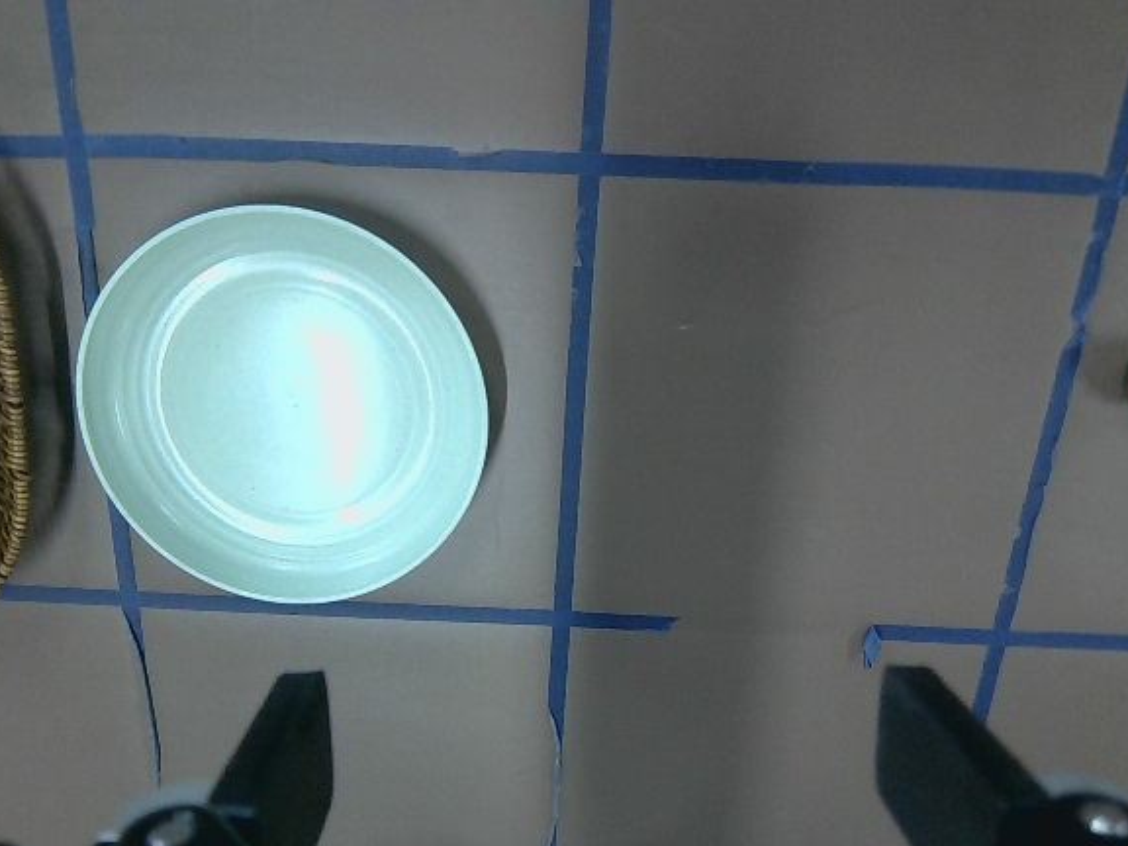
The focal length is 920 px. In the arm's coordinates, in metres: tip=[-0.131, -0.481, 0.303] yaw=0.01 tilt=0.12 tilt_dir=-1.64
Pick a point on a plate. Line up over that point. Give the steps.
Plate: pixel (282, 392)
Spot straight below the gripper: (579, 345)
Offset right in the image ≈ -0.146 m
Offset up in the image ≈ -0.021 m
Image right, in the arm's axes = (cos(yaw), sin(yaw)) = (cos(0.01), sin(0.01)) = (1.000, 0.010)
Image up, in the arm's axes = (-sin(yaw), cos(yaw)) = (-0.010, 1.000)
Move = offset right × image right + offset up × image up = -0.146 × (1.000, 0.010) + (-0.021) × (-0.010, 1.000) = (-0.146, -0.022) m
New position = tip + move = (-0.131, -0.481) + (-0.146, -0.022) = (-0.277, -0.503) m
Distance to move = √((-0.146)² + (-0.022)²) = 0.148 m
Lined up already (within 0.02 m)? 0.148 ≥ 0.02, so no
